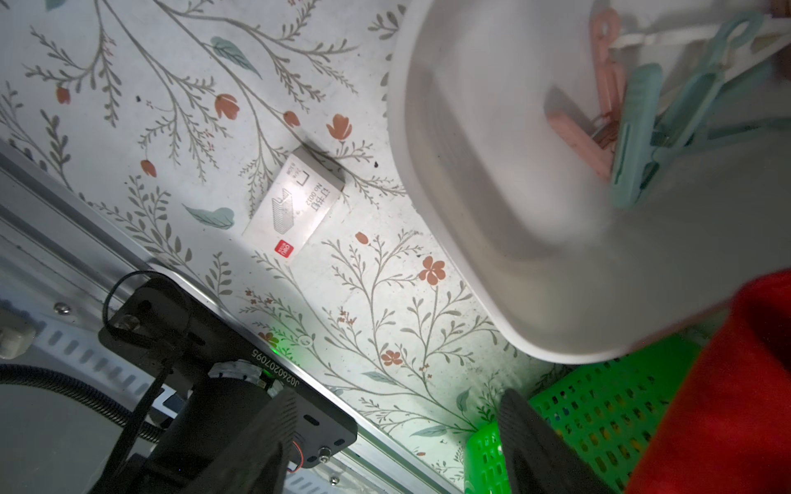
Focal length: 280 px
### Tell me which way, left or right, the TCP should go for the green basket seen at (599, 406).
right

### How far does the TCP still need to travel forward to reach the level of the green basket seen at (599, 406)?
0.055 meters

